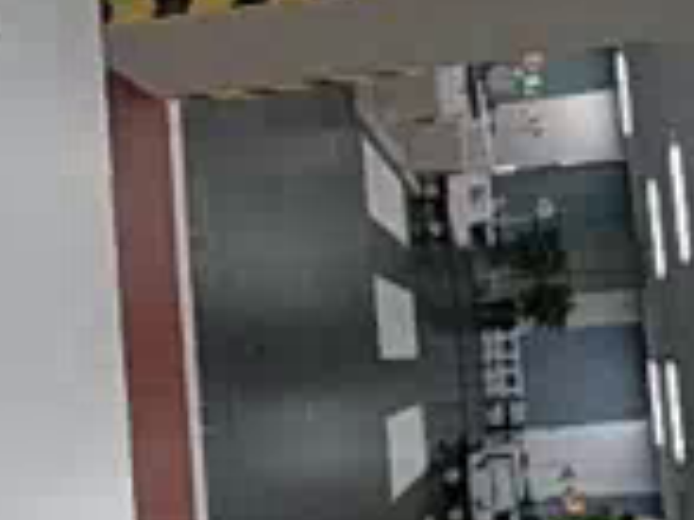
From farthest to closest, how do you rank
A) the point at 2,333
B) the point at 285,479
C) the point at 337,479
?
1. the point at 337,479
2. the point at 285,479
3. the point at 2,333

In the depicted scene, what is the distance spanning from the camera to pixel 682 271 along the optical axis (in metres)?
7.792

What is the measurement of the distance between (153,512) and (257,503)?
96.1 cm

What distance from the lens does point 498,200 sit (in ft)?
26.983

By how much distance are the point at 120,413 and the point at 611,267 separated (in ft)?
25.432

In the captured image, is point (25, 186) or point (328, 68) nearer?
point (25, 186)

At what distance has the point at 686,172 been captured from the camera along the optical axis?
305.66 inches

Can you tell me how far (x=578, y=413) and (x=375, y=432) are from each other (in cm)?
253.2

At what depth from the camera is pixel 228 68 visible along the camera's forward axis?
2816 mm

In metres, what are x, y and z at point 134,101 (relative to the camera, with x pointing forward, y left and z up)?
(2.949, 0.600, 0.447)

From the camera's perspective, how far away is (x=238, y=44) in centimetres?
264.9

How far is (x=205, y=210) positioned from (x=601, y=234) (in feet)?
17.137

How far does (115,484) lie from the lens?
1.957 ft

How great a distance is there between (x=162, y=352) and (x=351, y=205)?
127.09 inches

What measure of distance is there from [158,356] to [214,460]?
0.555 meters

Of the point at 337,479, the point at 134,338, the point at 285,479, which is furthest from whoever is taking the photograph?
the point at 337,479

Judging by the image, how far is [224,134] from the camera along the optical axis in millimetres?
3772

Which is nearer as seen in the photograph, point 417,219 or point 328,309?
point 328,309

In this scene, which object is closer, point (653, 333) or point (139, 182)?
point (139, 182)

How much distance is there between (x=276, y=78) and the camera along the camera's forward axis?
2937mm

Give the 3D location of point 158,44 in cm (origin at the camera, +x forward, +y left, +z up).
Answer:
(261.4, 47.2, 53.9)

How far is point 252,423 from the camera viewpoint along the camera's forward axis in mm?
3737

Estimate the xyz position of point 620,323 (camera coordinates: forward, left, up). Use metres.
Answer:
(7.992, -2.161, -0.505)
